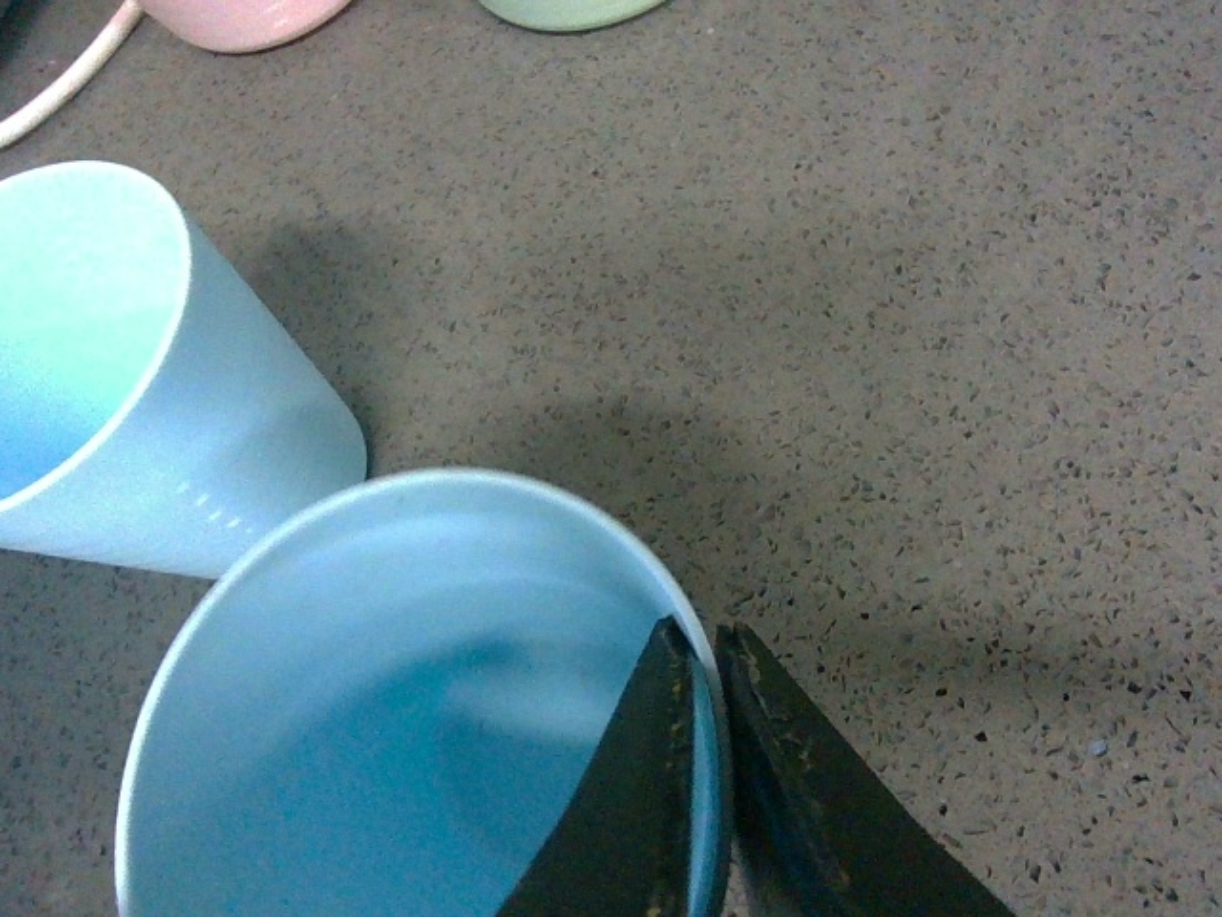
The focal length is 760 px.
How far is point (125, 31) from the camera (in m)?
0.301
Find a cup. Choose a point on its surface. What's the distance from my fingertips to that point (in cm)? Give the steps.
Where the fingertips would meet: at (671, 638), depth ≈ 10.0 cm
Cup: at (379, 707), depth ≈ 13.6 cm
Ahead = object depth − fingertip depth = 13.6 − 10.0 = 3.6 cm
Right of the fingertips ≈ -5.0 cm
Down from the fingertips ≈ 2.1 cm
Distance = √(ahead² + right² + down²) = √(3.6² + (-5.0)² + 2.1²) = 6.5 cm
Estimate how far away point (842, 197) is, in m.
0.209
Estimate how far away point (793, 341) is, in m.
0.196
